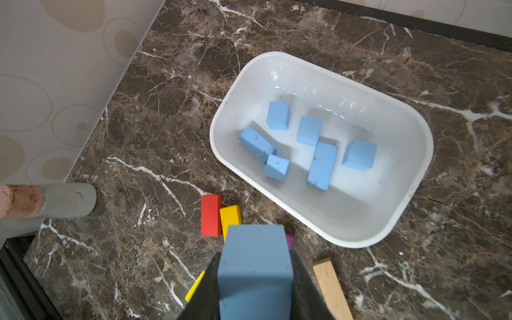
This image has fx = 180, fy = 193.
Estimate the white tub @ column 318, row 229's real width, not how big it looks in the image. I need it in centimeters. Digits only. 16.5
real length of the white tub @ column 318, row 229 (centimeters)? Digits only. 24.6
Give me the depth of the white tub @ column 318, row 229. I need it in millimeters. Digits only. 196
